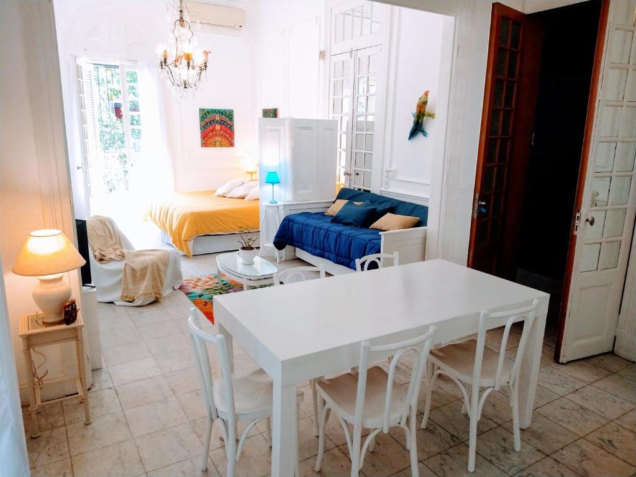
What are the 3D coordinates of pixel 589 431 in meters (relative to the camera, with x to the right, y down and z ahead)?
(1.56, 1.11, 2.59)

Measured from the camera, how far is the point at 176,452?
237cm

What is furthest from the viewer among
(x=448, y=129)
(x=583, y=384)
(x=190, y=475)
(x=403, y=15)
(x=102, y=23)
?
(x=102, y=23)

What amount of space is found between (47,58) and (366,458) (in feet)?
8.96

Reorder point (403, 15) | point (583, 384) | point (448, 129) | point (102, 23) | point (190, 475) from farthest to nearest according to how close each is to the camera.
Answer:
point (102, 23) → point (403, 15) → point (448, 129) → point (583, 384) → point (190, 475)

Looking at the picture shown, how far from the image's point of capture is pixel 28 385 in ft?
8.13

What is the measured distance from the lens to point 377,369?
2.31 metres

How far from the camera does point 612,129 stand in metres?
3.10

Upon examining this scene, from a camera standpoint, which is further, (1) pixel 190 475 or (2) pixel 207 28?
(2) pixel 207 28

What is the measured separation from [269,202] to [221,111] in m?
3.14

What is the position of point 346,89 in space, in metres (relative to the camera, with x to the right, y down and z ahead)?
(0.39, -2.06, 6.23)

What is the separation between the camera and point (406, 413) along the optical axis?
198cm

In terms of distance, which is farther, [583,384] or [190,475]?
[583,384]

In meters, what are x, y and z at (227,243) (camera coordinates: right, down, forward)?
(-1.26, 0.06, 6.28)

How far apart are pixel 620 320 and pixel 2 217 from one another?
4.28 m

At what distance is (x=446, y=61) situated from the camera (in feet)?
12.0

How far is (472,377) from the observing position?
229 cm

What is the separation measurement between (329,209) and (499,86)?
2688 mm

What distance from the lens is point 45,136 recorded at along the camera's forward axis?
2.52 metres

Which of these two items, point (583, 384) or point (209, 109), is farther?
point (209, 109)

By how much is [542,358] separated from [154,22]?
7.27 m

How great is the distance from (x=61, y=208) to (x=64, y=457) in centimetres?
136

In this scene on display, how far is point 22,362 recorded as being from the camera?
271 centimetres
